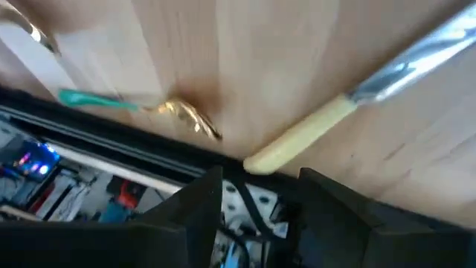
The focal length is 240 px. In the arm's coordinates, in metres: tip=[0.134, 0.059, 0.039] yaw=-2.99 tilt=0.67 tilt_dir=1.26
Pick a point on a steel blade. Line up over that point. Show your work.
Steel blade: pixel (396, 77)
Going straight down, the gripper lands at: (290, 92)
Offset right in the image ≈ 0.047 m
Offset up in the image ≈ 0.026 m
Image right, in the arm's axes = (cos(yaw), sin(yaw)) = (cos(-2.99), sin(-2.99)) = (-0.989, -0.151)
Image up, in the arm's axes = (-sin(yaw), cos(yaw)) = (0.151, -0.989)
Move = offset right · image right + offset up · image up = 0.047 · (-0.989, -0.151) + 0.026 · (0.151, -0.989) = (-0.043, -0.033) m
New position = tip + move = (0.134, 0.059) + (-0.043, -0.033) = (0.091, 0.026) m
Distance to move = √((-0.043)² + (-0.033)²) = 0.054 m
Already lined up (within 0.02 m)? 0.054 ≥ 0.02, so no
